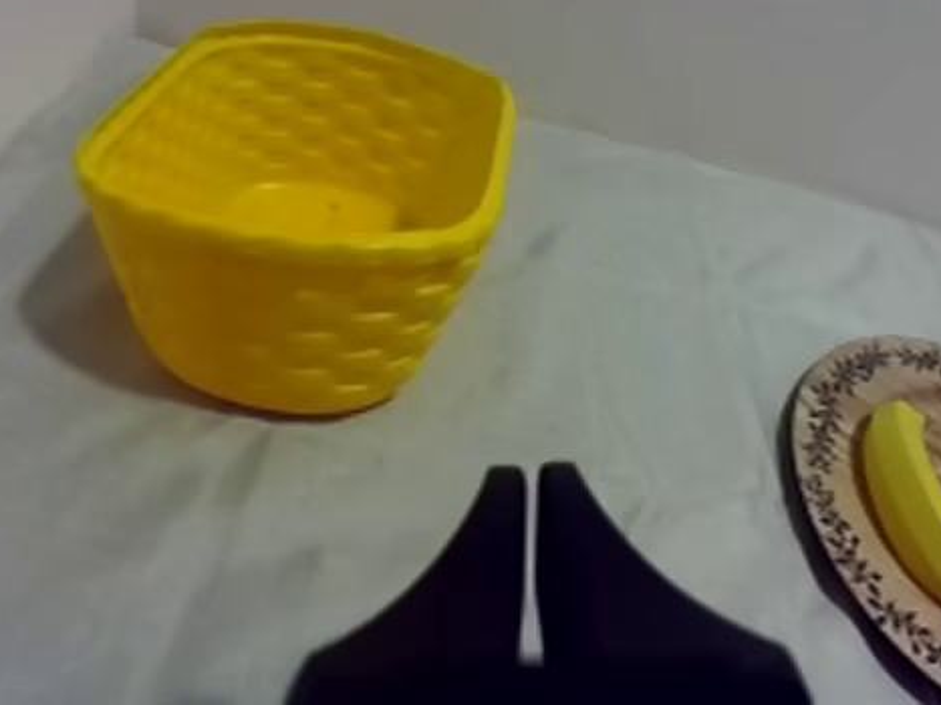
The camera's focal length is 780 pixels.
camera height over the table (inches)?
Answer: About 11.0 inches.
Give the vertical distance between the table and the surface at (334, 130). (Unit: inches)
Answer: About 1.8 inches.
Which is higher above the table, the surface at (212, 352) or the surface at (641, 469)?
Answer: The surface at (212, 352).
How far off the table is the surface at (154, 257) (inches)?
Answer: About 3.6 inches.
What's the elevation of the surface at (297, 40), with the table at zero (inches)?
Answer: About 4.2 inches.
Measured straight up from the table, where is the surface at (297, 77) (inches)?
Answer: About 3.2 inches.
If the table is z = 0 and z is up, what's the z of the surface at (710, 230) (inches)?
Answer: About 0.0 inches.
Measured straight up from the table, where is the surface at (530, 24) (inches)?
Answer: About 3.3 inches.
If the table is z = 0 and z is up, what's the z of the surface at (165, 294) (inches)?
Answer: About 2.8 inches.
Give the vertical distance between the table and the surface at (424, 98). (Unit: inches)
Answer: About 3.2 inches.
